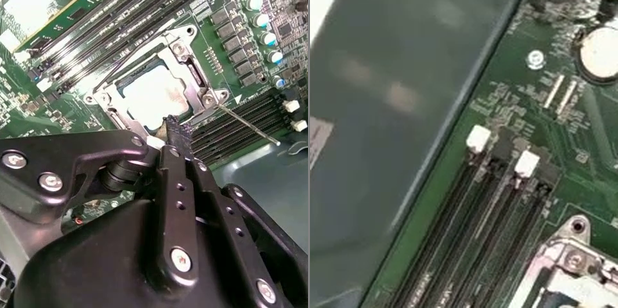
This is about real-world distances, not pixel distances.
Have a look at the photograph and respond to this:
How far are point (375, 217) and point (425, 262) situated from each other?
1.48 inches

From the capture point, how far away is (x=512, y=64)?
0.23 meters

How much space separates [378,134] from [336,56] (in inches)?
1.80

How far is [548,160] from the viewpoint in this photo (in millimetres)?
219

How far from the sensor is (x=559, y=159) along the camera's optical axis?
0.22 metres

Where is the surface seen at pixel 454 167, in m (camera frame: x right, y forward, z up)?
(-0.003, 0.224, -0.006)

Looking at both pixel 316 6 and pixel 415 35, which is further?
pixel 415 35

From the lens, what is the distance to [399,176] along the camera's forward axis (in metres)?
0.20

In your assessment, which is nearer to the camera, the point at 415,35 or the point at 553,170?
the point at 415,35

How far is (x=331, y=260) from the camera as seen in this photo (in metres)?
0.17

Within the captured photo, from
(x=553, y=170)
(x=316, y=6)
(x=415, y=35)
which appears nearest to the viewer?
(x=316, y=6)

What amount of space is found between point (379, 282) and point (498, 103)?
8.7cm

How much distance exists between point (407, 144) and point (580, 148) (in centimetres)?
7.2

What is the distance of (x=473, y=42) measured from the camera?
0.661ft

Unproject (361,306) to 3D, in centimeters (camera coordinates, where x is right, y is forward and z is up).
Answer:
(-4.1, 22.9, -6.2)

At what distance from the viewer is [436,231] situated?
0.718ft

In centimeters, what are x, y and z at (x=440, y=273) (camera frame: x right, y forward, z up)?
(-0.9, 21.8, -4.8)

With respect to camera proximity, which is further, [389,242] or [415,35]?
[389,242]

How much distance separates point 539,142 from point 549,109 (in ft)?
0.05

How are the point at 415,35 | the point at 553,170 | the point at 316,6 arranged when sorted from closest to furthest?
the point at 316,6, the point at 415,35, the point at 553,170

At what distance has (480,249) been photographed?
217mm

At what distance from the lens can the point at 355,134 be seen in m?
0.14
